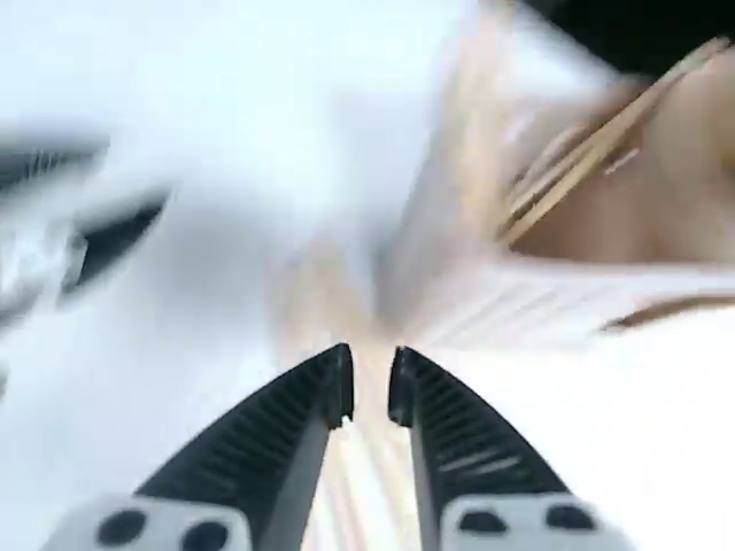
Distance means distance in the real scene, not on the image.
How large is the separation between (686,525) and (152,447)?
295 millimetres

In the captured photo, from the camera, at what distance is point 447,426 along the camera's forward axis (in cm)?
10.1

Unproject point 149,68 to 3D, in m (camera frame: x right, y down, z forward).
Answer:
(-0.149, -0.135, 0.339)

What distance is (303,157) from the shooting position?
0.33 metres

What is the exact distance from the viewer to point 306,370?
0.12 meters

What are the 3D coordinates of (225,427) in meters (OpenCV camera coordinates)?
(-0.029, 0.029, 0.099)

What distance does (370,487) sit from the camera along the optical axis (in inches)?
10.77

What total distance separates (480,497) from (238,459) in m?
0.04

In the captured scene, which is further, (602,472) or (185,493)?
(602,472)

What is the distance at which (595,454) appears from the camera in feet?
0.97

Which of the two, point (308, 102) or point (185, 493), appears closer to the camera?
point (185, 493)

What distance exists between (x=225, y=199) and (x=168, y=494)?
256 millimetres

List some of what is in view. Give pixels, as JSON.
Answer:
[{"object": "basket", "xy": [551, 293]}]

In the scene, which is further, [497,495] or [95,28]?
[95,28]

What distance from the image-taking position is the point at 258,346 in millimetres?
291

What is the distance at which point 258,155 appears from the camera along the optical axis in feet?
1.08

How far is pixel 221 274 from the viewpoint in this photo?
0.988 feet

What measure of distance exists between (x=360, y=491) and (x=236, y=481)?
0.670ft
